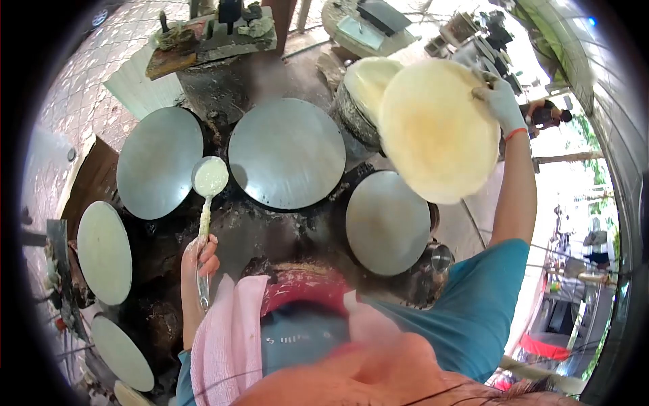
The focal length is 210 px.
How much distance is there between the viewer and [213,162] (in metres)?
0.40

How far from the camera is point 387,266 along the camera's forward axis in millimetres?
739

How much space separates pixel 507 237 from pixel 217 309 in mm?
491

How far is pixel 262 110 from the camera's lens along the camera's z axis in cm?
60.1

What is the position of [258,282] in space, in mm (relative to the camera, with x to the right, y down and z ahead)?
(-151, 123, 351)

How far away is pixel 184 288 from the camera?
30.0cm

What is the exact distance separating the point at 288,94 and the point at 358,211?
123.3 cm

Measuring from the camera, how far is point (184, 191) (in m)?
0.50

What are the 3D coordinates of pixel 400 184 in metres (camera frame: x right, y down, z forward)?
(0.230, -0.122, 0.765)

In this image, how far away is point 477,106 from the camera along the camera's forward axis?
0.32 metres

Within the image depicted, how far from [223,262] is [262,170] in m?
0.90

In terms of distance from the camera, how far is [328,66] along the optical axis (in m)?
1.31

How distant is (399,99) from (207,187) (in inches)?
21.29

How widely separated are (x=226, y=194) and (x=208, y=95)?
0.43m

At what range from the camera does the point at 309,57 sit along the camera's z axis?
1.38 m

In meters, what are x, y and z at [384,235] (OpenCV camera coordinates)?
(0.155, 0.069, 0.718)

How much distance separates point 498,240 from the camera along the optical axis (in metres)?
0.28
